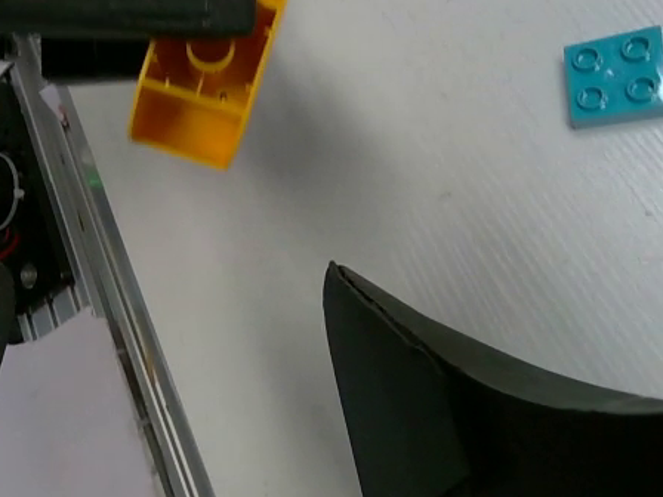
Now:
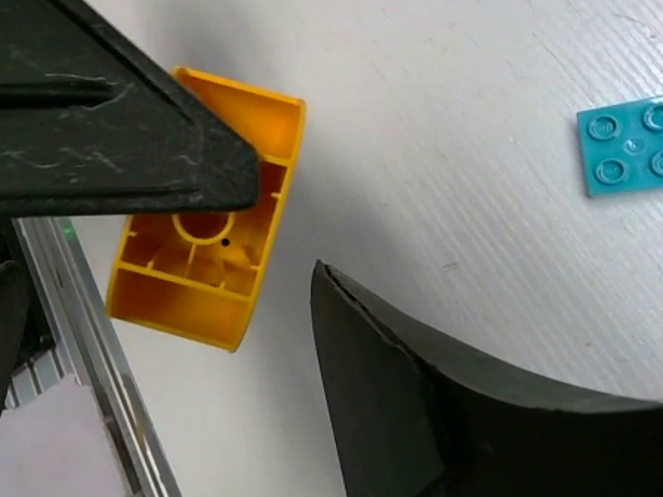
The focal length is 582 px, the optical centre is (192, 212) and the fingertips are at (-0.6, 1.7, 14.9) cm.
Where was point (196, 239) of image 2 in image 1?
[204, 65]
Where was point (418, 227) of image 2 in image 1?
[417, 160]
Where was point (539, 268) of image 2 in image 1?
[525, 194]
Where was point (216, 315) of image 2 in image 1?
[215, 136]
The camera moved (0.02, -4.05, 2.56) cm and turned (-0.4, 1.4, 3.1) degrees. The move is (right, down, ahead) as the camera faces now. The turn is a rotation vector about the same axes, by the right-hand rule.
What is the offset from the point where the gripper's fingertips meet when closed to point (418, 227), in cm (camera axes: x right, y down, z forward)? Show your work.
Match in image 1: (417, 160)
Lens distortion: small
Corrected for the turn = (417, 160) rotated by (0.4, -1.4, -3.1) degrees = (398, 145)
Parallax in y = 145 - 227 = -82 px
Pixels from centre = 145 - 212 = -67 px
Depth = (focal length * move down - pixels from centre * move ahead) / parallax = (582 * (-4.05) - (-67) * 2.56) / (-82) = (-2357.1 - (-171.52)) / (-82) = -2185.58 / (-82) = 26.7 cm
Right of the camera = (x - centre x) * depth / focal length = (418 - 192) * 26.7 / 582 = 10.4 cm
Down from the camera = (y - centre y) * depth / focal length = (227 - 212) * 26.7 / 582 = 0.7 cm
Offset = (right, down, depth) - fingertips = (10.4, 0.7, 26.7) - (-0.6, 1.7, 14.9) = (11.0, -1.0, 11.8) cm
Between the fingers? no
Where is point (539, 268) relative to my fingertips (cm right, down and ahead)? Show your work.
Match in image 1: (525, 194)
Lens distortion: small
Corrected for the turn = (525, 194) rotated by (0.4, -1.4, -3.1) degrees = (505, 173)
Parallax in y = 173 - 268 = -95 px
Pixels from centre = 173 - 212 = -39 px
Depth = (focal length * move down - pixels from centre * move ahead) / parallax = (582 * (-4.05) - (-39) * 2.56) / (-95) = (-2357.1 - (-99.84)) / (-95) = -2257.26 / (-95) = 23.8 cm
Right of the camera = (x - centre x) * depth / focal length = (539 - 192) * 23.8 / 582 = 14.2 cm
Down from the camera = (y - centre y) * depth / focal length = (268 - 212) * 23.8 / 582 = 2.3 cm
Offset = (right, down, depth) - fingertips = (14.2, 2.3, 23.8) - (-0.6, 1.7, 14.9) = (14.8, 0.6, 8.9) cm
Between the fingers? no
